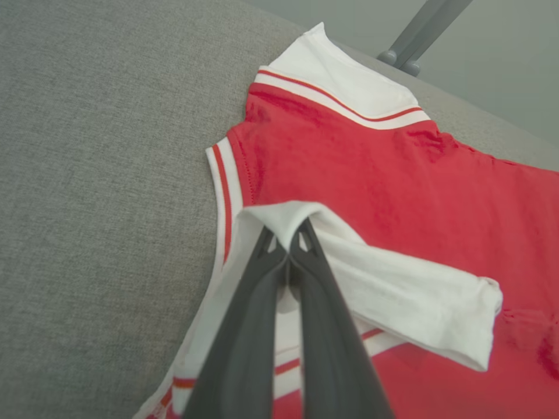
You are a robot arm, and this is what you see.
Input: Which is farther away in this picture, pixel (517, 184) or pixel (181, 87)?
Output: Pixel (517, 184)
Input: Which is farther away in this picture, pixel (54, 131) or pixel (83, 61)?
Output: Pixel (83, 61)
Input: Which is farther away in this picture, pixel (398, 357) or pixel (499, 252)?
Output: Pixel (499, 252)
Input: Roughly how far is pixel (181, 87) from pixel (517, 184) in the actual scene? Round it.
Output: 32 centimetres
